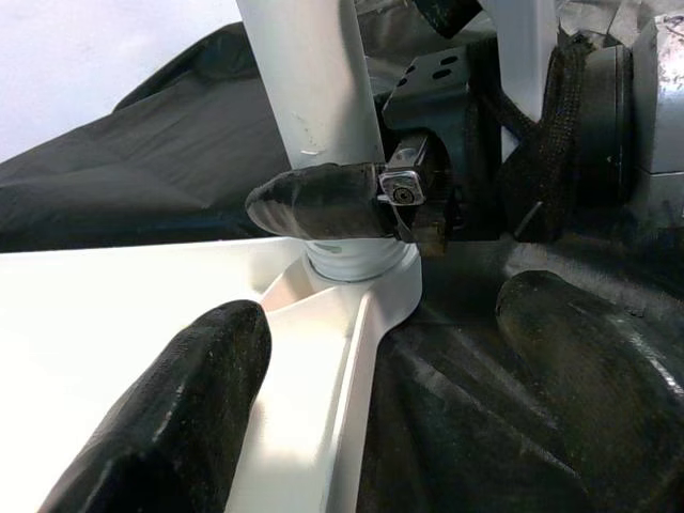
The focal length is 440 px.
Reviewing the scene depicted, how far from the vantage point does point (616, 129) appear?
106 millimetres

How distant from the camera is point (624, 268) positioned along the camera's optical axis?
21.2 centimetres

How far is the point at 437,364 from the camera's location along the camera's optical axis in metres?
0.200

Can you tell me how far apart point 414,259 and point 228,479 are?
0.144 meters

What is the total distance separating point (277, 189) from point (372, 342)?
3.05 inches

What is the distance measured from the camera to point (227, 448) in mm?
74

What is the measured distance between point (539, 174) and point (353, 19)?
0.085 m

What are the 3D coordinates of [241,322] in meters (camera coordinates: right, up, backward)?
(-0.021, -0.013, -0.087)

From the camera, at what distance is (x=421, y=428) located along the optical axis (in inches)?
7.08

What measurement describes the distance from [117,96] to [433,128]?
59.0cm

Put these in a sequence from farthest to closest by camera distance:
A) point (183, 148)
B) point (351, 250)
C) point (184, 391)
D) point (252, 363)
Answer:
point (183, 148) > point (351, 250) > point (252, 363) > point (184, 391)

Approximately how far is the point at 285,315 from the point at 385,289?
47 millimetres

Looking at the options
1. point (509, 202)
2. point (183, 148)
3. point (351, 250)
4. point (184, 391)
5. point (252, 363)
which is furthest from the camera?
point (183, 148)

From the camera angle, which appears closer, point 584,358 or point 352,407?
point 584,358

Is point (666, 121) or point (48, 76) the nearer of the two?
point (666, 121)

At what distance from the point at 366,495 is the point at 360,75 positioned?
15.6 cm

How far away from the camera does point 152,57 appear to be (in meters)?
0.585

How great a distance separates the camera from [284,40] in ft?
0.474

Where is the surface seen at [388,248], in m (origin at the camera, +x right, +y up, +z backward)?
(0.019, 0.004, -0.191)

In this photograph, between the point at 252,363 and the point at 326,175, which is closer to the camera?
the point at 252,363

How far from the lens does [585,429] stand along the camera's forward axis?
0.239ft

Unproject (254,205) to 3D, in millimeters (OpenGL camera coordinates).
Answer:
(-36, 20, -170)

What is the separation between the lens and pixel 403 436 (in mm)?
179
